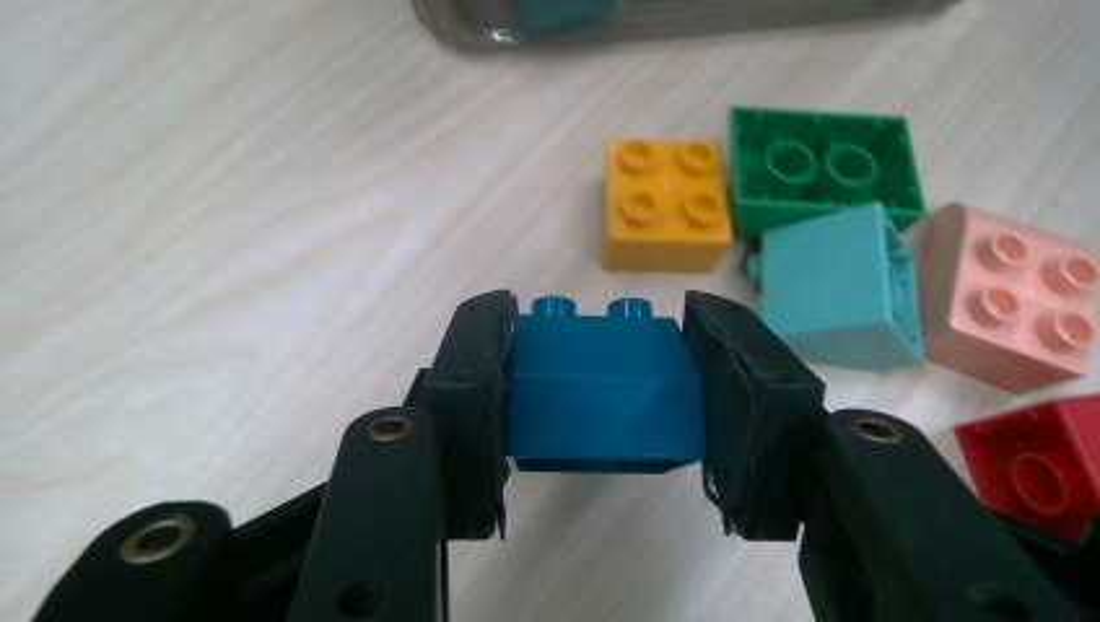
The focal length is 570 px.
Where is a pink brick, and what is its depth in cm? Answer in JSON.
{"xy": [1010, 278], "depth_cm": 13.8}
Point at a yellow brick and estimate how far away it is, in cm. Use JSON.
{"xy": [670, 226], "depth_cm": 14.6}
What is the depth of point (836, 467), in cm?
6.7
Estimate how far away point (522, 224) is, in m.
0.169
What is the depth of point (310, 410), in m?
0.148
